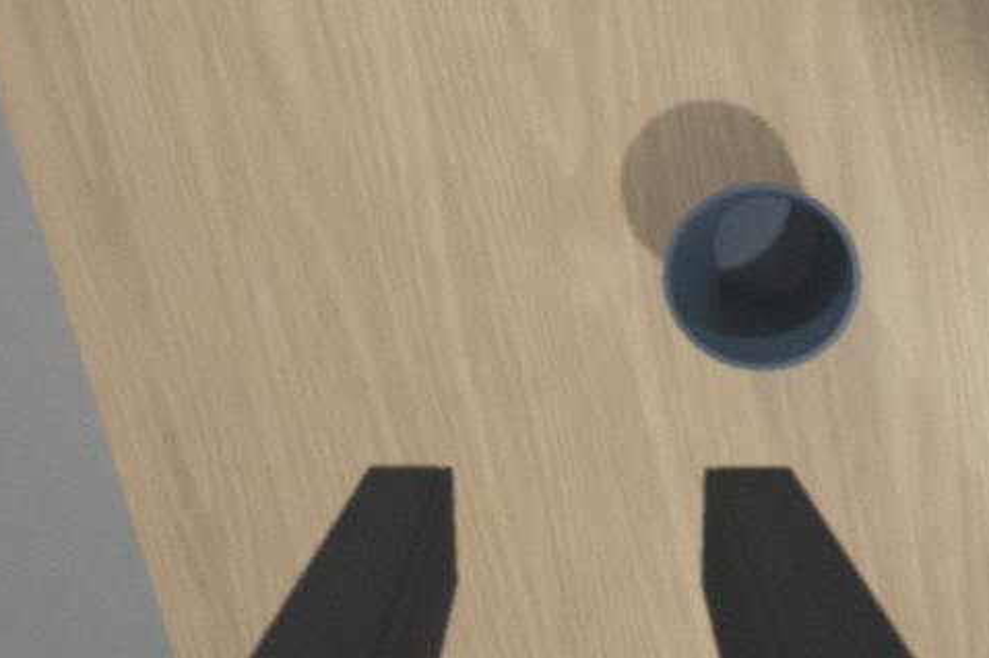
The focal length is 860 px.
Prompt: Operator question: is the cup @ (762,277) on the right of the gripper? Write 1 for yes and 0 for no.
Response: 1

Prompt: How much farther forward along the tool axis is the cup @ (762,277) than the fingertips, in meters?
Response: 0.331m

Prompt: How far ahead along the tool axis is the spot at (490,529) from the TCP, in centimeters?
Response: 36.9cm

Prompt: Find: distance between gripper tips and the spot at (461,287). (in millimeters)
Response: 387mm

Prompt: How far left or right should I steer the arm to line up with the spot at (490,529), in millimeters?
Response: Left: 50mm

